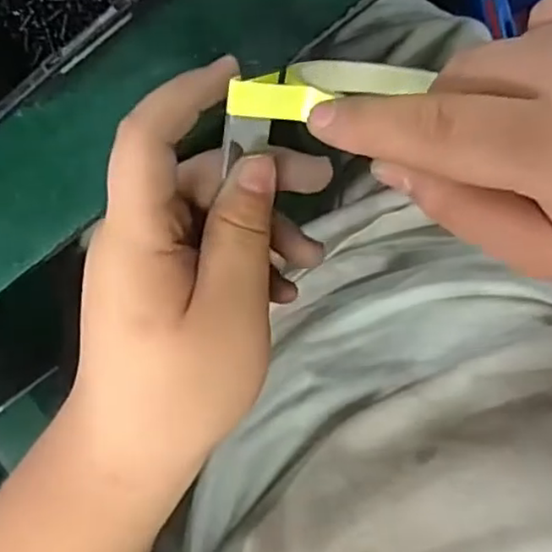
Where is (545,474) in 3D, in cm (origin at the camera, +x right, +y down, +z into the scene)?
(8.7, 6.4, 23.7)

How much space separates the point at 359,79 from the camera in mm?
257

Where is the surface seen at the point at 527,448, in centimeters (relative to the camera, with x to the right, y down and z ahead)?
(8.6, 5.8, 24.9)

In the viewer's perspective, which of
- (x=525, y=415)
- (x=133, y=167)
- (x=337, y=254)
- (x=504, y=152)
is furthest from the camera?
(x=337, y=254)

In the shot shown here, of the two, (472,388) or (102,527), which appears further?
(472,388)

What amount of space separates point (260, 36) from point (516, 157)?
0.158 metres

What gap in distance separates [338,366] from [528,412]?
0.281 ft

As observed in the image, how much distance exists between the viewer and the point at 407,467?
0.867ft

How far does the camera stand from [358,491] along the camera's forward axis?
0.266 metres

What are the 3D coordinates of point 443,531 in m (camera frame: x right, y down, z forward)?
(0.054, 0.083, 0.236)

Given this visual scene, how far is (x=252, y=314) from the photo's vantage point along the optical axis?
0.750 ft

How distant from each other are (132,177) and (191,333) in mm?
53

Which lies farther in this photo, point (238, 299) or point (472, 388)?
point (472, 388)

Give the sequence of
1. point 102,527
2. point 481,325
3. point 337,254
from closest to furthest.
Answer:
point 102,527
point 481,325
point 337,254

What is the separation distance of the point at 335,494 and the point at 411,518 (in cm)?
3.4

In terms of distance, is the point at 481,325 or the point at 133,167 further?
the point at 481,325

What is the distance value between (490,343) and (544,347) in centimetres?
2.1

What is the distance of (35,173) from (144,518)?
0.528 feet

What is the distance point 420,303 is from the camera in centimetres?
32.9

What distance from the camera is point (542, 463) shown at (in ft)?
0.790

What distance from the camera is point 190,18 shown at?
0.293 m

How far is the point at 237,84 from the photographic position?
215 mm

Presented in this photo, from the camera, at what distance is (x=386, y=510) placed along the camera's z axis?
0.254 meters
